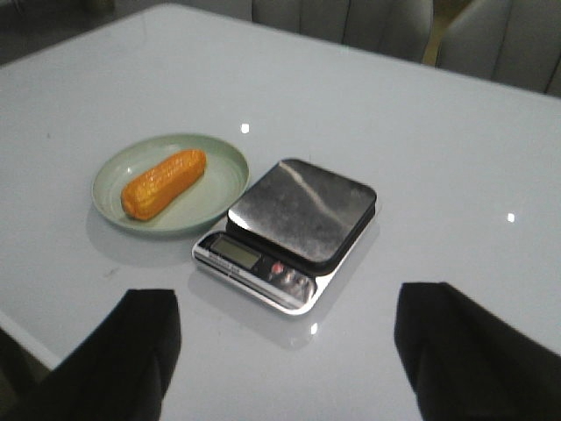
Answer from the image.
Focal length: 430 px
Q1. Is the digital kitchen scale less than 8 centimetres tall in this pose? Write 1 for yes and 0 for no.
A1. 1

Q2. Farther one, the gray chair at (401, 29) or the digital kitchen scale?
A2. the gray chair

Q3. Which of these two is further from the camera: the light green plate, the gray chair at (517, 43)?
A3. the gray chair

